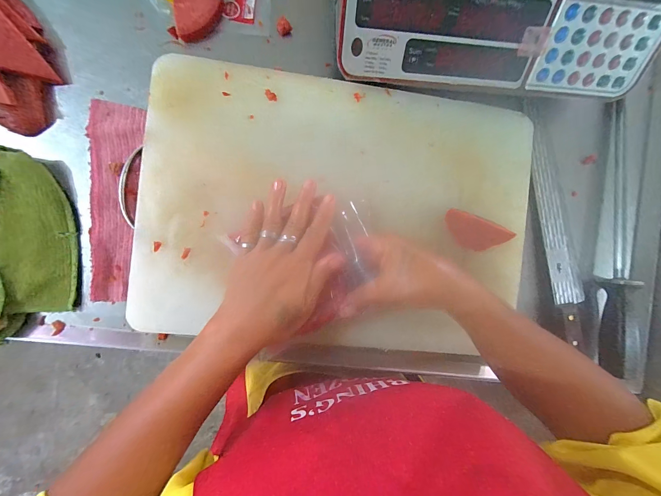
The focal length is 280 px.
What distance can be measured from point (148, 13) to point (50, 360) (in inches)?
50.63

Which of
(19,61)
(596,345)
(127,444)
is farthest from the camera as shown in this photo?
(596,345)

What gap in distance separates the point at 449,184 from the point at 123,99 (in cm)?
38.2

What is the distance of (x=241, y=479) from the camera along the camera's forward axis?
16.1cm

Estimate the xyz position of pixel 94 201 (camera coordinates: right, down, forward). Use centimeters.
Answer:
(-25.7, -5.0, 31.0)

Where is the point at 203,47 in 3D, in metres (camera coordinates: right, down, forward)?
(-0.145, -0.230, 0.326)

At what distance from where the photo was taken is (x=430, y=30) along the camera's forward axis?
28.1 cm

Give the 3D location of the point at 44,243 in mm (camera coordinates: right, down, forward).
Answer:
(-304, -5, 303)

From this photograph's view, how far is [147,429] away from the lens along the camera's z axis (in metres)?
0.21

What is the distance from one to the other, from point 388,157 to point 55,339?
1.352ft

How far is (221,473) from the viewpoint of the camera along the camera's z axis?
16.8cm

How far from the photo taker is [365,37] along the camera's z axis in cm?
28.3

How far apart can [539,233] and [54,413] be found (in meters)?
1.53

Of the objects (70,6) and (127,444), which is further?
(70,6)

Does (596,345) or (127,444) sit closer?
(127,444)

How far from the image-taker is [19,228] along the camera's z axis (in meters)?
0.30

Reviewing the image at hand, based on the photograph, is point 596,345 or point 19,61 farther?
point 596,345

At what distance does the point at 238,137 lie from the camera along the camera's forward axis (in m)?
0.31

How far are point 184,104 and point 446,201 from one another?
0.30 meters

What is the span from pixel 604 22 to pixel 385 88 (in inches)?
8.62

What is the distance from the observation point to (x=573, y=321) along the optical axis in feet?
1.16

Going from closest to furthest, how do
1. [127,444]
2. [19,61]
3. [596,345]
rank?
[127,444], [19,61], [596,345]

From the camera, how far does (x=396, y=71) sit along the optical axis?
0.30 m
